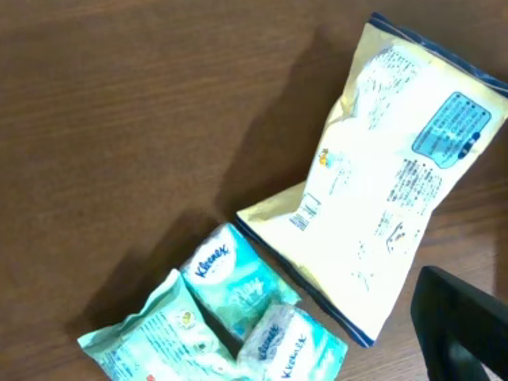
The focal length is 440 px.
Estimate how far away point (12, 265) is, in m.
0.324
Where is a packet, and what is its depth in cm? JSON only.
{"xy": [422, 110], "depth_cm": 33.2}
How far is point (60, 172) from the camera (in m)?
0.345
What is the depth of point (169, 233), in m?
0.340
